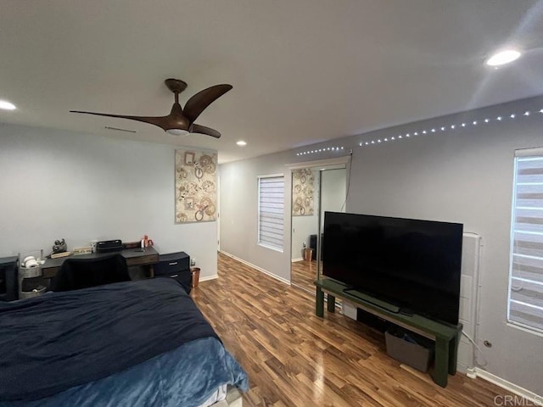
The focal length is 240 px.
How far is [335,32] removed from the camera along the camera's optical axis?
1.26 m

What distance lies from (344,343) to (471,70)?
2819 mm

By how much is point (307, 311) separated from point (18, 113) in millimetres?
4346

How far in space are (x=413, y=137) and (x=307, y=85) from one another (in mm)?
1635

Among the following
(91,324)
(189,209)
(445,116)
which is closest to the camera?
(91,324)

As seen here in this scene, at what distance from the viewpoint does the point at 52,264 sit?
10.1 feet

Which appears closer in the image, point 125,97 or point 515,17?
point 515,17

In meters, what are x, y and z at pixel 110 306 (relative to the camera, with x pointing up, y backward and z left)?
(-0.90, -2.08, 1.40)

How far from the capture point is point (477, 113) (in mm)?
2311

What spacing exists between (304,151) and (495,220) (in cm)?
274

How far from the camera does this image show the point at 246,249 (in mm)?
5809

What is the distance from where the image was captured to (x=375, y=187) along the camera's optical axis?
3158mm

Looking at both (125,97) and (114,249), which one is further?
(114,249)

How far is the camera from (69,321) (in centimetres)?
185

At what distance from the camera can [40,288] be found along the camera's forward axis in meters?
3.16

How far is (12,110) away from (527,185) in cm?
512

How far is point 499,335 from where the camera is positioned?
2.20m

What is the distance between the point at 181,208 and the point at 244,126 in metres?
2.21

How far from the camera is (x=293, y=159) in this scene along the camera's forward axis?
4469 mm

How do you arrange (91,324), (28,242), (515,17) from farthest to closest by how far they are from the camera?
1. (28,242)
2. (91,324)
3. (515,17)

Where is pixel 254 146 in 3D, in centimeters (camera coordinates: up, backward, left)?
(101, -423, 29)

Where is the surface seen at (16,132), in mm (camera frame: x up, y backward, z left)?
(950, -3207, 3418)

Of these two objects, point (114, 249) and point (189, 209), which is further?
point (189, 209)
